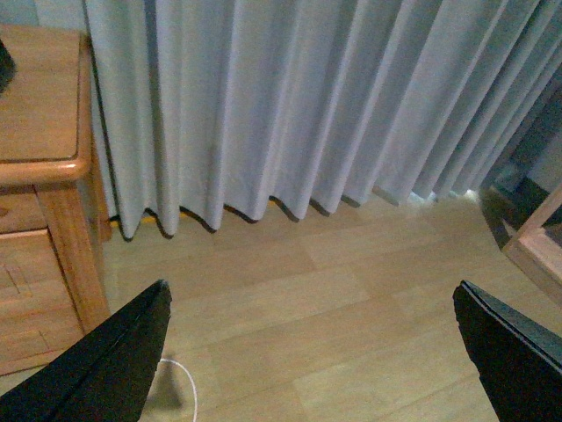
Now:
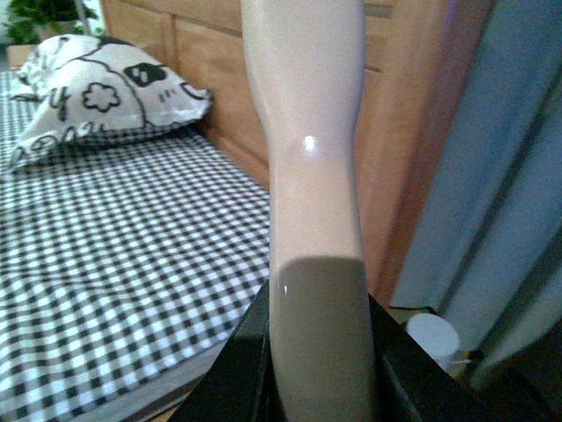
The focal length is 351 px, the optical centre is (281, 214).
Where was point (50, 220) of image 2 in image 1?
out of view
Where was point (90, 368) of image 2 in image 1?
out of view
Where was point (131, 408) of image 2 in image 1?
out of view
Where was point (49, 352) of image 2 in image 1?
out of view
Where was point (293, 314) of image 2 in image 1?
moved
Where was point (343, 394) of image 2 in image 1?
moved
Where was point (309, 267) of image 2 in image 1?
moved
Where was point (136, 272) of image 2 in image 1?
out of view
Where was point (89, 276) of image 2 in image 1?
out of view
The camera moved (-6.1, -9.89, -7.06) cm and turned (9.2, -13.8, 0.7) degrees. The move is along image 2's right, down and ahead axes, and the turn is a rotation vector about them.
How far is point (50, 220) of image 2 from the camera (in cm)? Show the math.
Same point in image 1: out of view, so can't triangulate
Depth ≈ 58.7 cm
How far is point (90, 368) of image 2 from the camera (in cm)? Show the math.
Same point in image 1: out of view, so can't triangulate
Depth ≈ 36.4 cm
